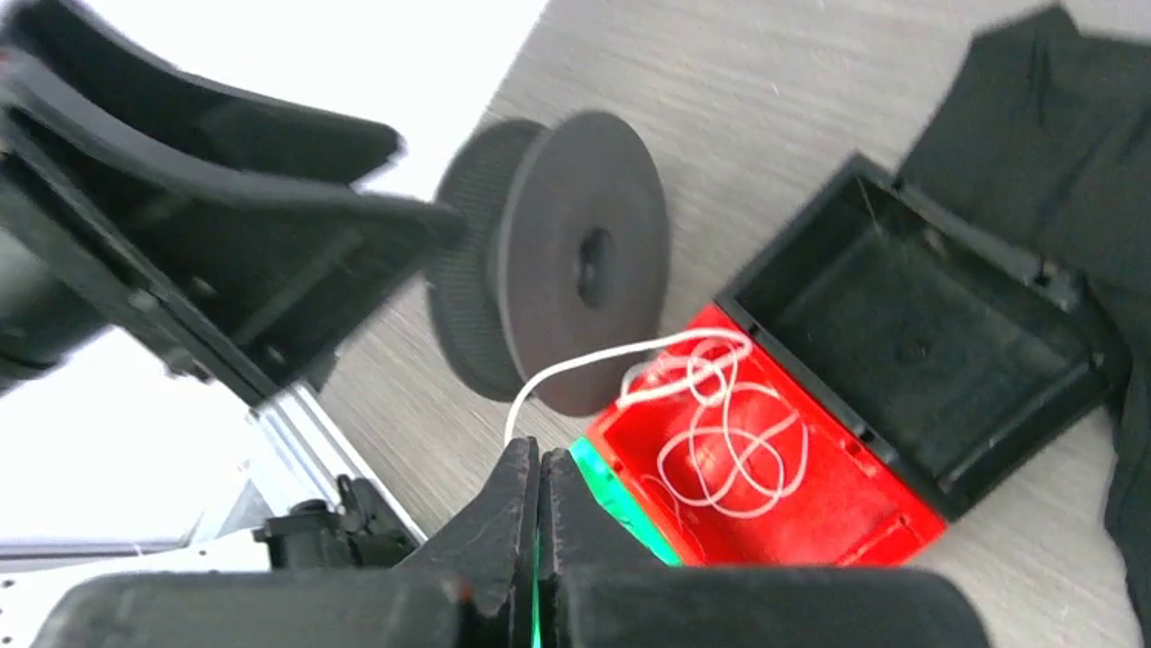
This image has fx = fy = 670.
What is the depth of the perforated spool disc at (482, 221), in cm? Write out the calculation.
Actual size: about 16.9 cm
Edges: (469, 387), (491, 126)
Size in pixels = sqrt((491 - 469)^2 + (387 - 126)^2) = 262 px
Distance = focal length * actual size / size in pixels = 670 * 16.9 / 262 = 43.2 cm
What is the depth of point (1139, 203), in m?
0.353
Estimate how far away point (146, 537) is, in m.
0.796
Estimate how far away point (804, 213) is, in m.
0.399
